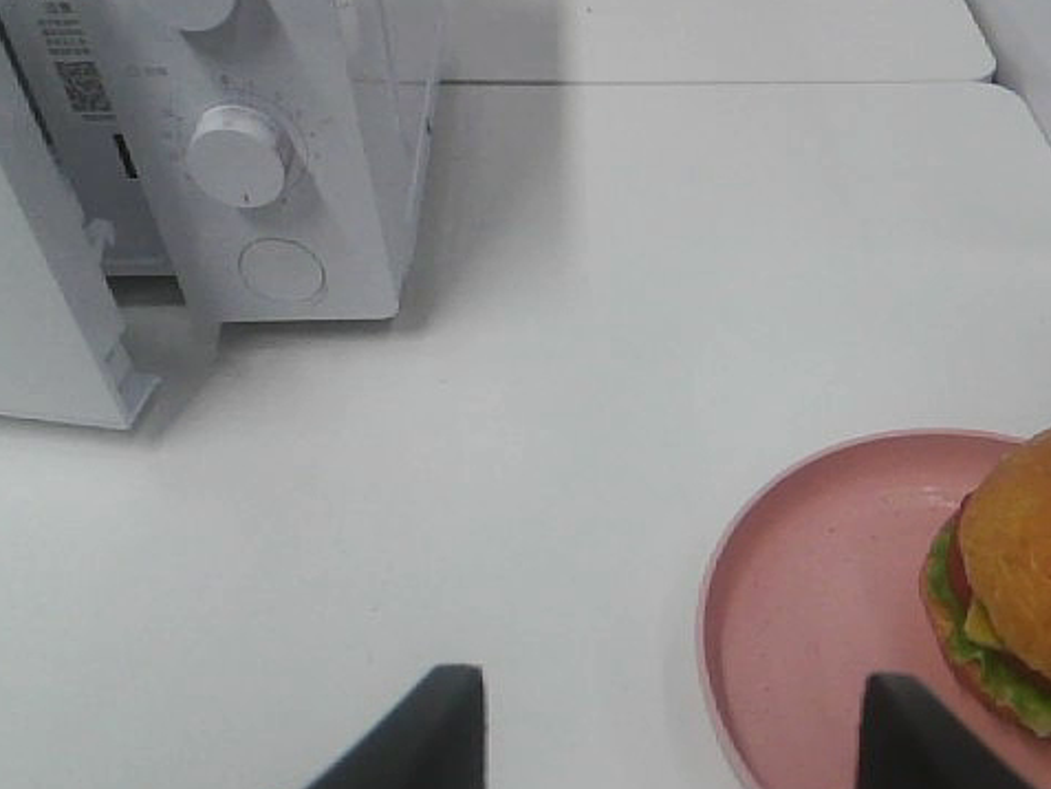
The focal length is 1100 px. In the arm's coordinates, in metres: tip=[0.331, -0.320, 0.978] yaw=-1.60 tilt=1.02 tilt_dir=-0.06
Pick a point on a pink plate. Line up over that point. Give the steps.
Pink plate: at (833, 655)
Going straight down, the gripper lands: below the image
Error right in the image: about 0.073 m
Error up in the image: about 0.138 m
Image right, in the arm's axes = (cos(yaw), sin(yaw)) = (cos(-1.60), sin(-1.60)) = (-0.029, -1.000)
Image up, in the arm's axes = (-sin(yaw), cos(yaw)) = (1.000, -0.029)
Move = error right * image right + error up * image up = 0.073 * (-0.029, -1.000) + 0.138 * (1.000, -0.029) = (0.136, -0.077) m
Target = tip + move = (0.331, -0.320) + (0.136, -0.077) = (0.467, -0.397) m
Distance to move = sqrt(0.136^2 + (-0.077)^2) = 0.156 m
Lined up to begin with (within 0.02 m)? 0.156 >= 0.02, so no
